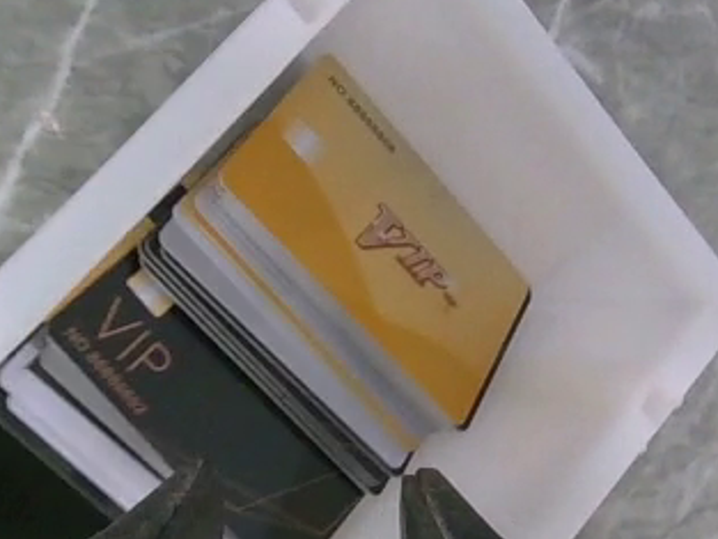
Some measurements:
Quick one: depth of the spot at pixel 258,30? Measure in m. 0.16 meters
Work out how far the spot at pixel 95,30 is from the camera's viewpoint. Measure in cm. 23 centimeters
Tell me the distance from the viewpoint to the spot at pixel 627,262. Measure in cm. 21 centimeters
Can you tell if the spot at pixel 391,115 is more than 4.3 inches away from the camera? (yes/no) Yes
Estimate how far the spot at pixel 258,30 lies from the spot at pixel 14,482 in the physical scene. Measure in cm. 12 centimeters
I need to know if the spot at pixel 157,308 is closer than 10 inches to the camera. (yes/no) Yes
